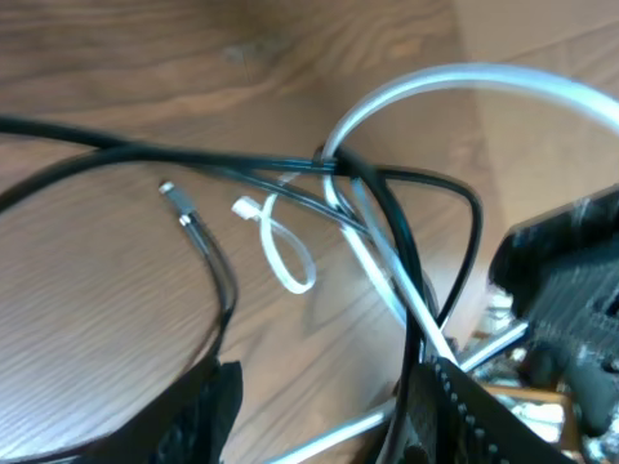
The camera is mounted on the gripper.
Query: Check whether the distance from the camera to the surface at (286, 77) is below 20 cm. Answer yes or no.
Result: No
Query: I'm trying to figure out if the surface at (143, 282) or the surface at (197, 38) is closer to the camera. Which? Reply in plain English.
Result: Between the surface at (143, 282) and the surface at (197, 38), the lens is nearest to the surface at (143, 282).
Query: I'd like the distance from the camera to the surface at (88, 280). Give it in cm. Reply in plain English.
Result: The surface at (88, 280) has a depth from the camera of 26.9 cm.
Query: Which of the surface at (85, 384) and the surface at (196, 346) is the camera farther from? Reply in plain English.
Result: Of the surface at (85, 384) and the surface at (196, 346), the one sitting further away is the surface at (196, 346).
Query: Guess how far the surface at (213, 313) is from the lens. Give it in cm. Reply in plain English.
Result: Relative to the camera, the surface at (213, 313) sits at a depth of 33.3 cm.
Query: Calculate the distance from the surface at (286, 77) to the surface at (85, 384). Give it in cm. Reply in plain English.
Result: The Euclidean distance from the surface at (286, 77) to the surface at (85, 384) measures 30.8 cm.
